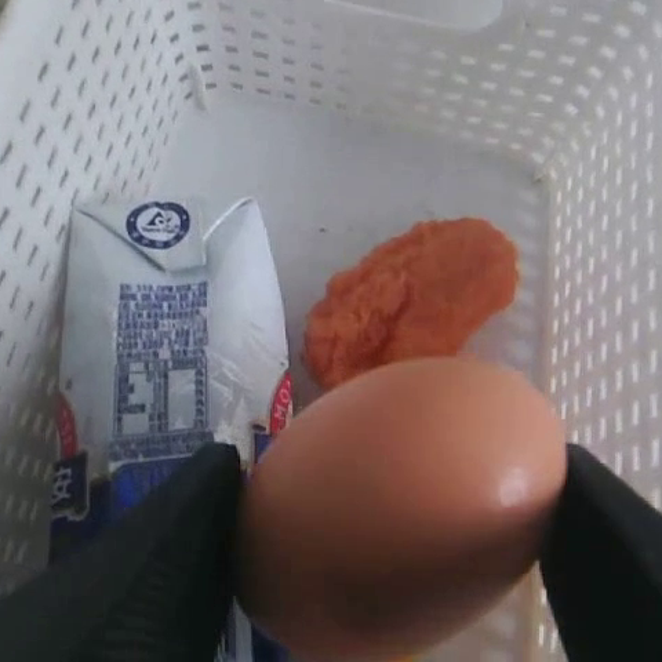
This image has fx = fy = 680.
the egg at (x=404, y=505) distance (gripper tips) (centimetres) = 3
